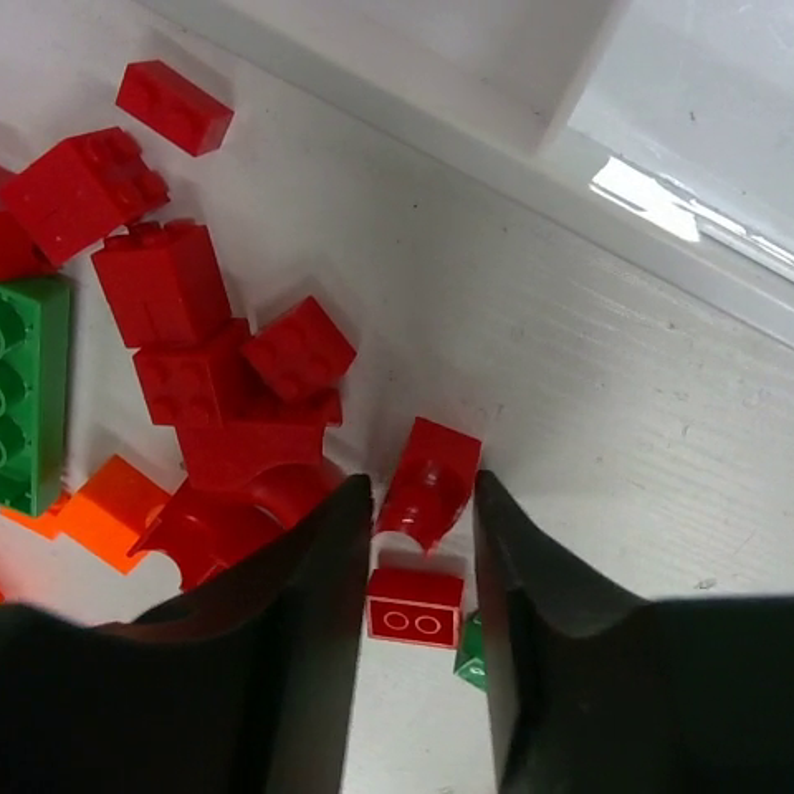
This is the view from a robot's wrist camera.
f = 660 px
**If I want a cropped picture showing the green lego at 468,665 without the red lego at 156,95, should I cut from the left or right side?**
Left

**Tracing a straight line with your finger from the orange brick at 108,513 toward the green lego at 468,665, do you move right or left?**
Right

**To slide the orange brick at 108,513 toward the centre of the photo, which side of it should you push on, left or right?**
Left

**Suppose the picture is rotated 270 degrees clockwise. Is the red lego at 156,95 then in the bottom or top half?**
Bottom

